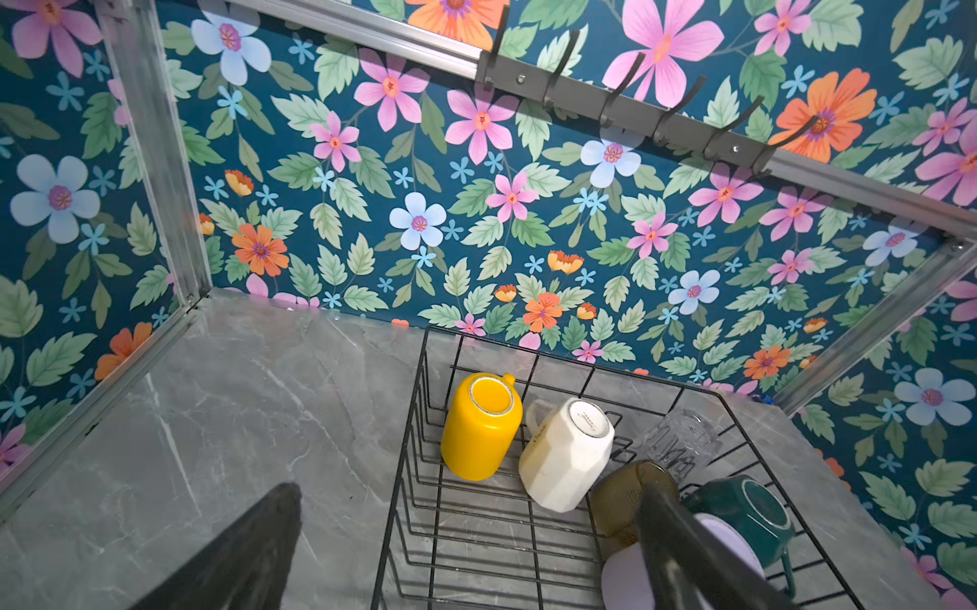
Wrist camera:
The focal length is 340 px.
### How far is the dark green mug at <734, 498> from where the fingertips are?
39.2 cm.

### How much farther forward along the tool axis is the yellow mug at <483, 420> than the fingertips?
20.9 cm.

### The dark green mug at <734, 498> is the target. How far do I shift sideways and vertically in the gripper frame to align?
Right by 27.3 cm and down by 22.8 cm.

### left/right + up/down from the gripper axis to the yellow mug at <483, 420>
Right by 1.9 cm and down by 17.1 cm.

